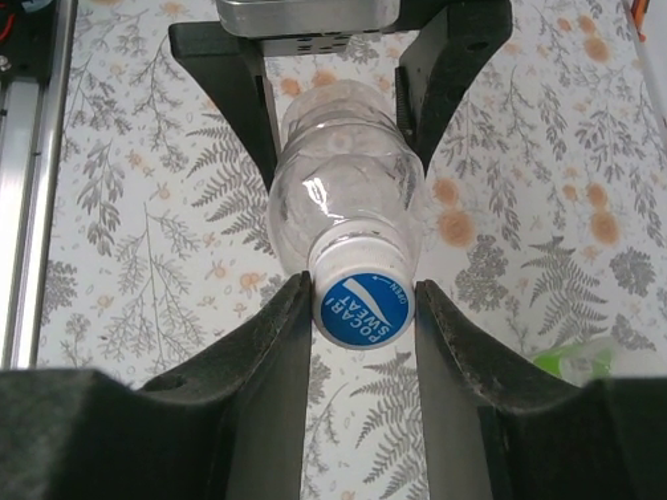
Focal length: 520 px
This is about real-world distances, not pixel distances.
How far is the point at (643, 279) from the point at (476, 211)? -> 22.2 centimeters
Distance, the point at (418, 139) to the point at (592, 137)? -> 50.9 centimeters
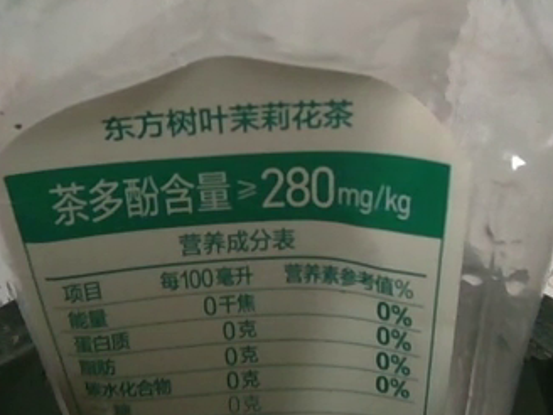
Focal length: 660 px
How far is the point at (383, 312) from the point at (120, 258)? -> 2.6 centimeters
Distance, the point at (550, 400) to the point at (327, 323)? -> 2.3 centimeters
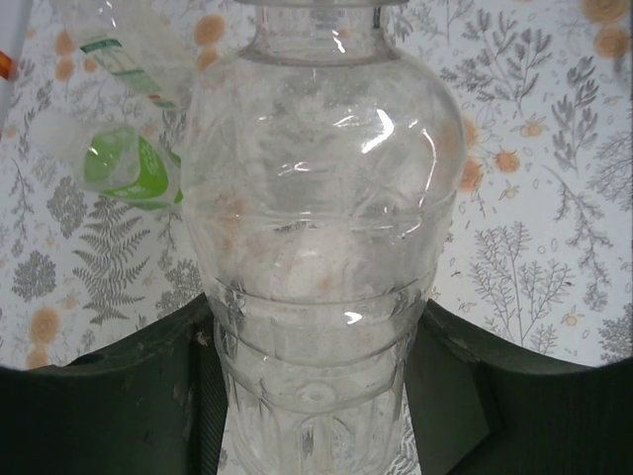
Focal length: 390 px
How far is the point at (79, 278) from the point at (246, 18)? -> 35.2 centimeters
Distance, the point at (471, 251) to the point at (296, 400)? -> 30.2 centimeters
